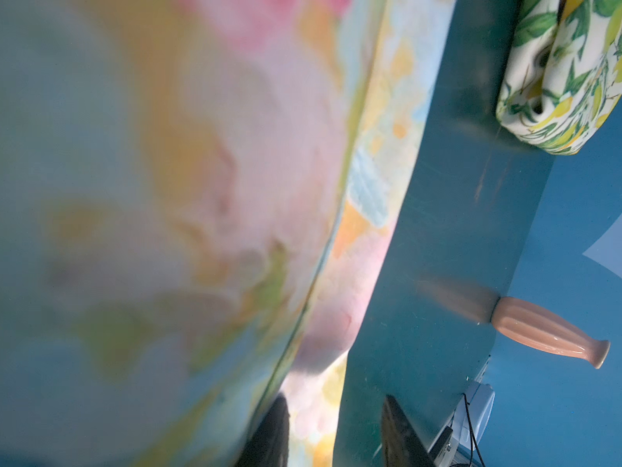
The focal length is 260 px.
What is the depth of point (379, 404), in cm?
16.6
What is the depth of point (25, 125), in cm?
3.6
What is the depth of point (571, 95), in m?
0.142
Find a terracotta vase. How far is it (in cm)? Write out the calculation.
Position in the image: (524, 322)
Opposite edges: (543, 351), (557, 315)
Span in pixels = sqrt((557 - 543)**2 + (351 - 315)**2) = 39 px
Real span ~ 5.1 cm
Depth = focal length * real span / span in pixels = 260 * 5.1 / 39 = 34.0 cm
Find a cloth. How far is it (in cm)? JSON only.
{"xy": [579, 46], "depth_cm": 12.8}
